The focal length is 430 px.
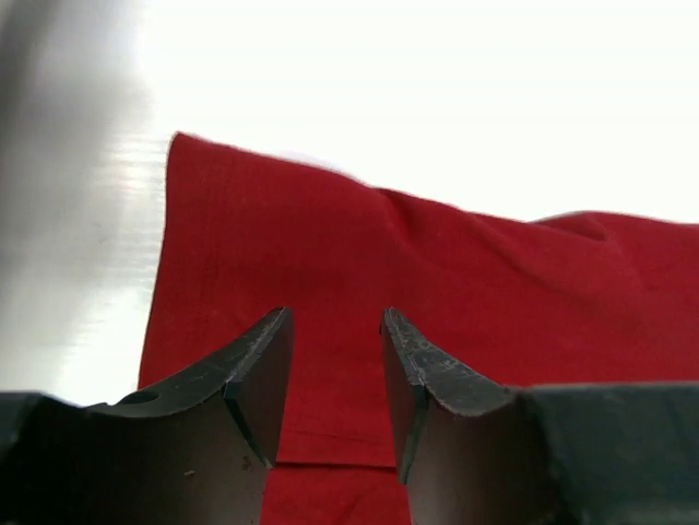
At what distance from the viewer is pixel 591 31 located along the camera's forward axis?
19.1 cm

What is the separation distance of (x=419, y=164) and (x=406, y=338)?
108 millimetres

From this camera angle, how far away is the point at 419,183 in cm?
19.6

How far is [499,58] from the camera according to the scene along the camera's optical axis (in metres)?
0.189

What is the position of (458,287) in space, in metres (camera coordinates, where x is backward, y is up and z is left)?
(-0.201, -0.009, -0.050)

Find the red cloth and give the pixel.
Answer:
(459,284)

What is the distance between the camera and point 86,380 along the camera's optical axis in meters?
0.199

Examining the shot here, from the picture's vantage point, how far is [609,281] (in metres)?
0.208

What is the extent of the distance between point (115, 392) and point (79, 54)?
148 millimetres

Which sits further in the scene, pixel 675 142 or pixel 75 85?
pixel 675 142

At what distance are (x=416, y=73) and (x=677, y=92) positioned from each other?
0.129 m

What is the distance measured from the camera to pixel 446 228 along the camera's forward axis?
0.190m

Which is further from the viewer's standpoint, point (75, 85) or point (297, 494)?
point (297, 494)

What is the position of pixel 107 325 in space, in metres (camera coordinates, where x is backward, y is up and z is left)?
(-0.194, -0.026, 0.112)

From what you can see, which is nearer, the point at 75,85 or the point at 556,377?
the point at 75,85

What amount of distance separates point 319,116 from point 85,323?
0.461ft

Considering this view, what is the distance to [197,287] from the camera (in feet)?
0.597

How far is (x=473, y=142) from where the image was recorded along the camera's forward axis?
0.196 metres
